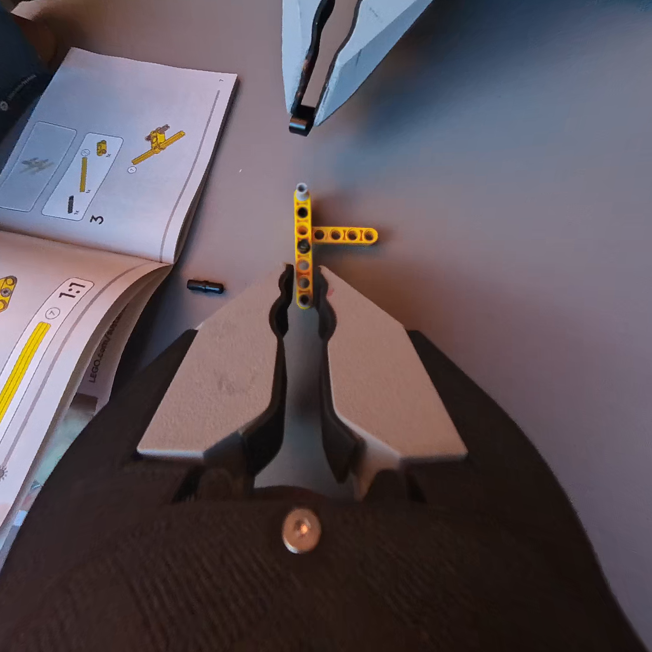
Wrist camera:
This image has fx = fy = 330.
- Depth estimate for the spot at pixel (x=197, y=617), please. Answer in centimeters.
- approx. 4.4 cm
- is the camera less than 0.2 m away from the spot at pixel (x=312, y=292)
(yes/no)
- yes
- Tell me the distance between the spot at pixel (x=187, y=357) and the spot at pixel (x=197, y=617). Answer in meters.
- approx. 0.054 m
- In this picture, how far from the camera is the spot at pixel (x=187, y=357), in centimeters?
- approx. 8.5 cm
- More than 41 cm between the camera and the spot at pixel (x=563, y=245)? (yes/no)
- no
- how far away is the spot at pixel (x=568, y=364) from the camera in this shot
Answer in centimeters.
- approx. 16.1 cm
